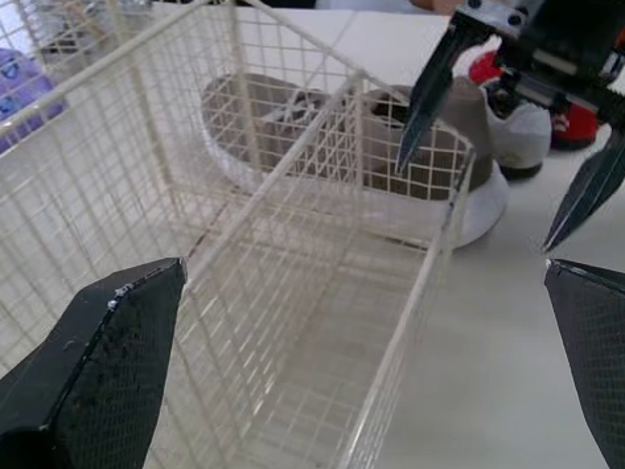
- Depth of the spot at pixel (272,176) from the viewer (m)? Format: JSON
- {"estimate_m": 0.216}
- the depth at the basket at (290,316) (m)? Format: JSON
- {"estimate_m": 0.337}
- Camera distance of the spot at pixel (186,193) (m)? Format: JSON
- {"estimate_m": 0.429}
- For my depth test, please say which of the spot at pixel (617,328) and the spot at pixel (596,112) is the farther object. Format: JSON
- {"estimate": "spot at pixel (596,112)"}
- Pick the nearer of the spot at pixel (316,346) and the spot at pixel (593,284). Format: JSON
- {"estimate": "spot at pixel (593,284)"}
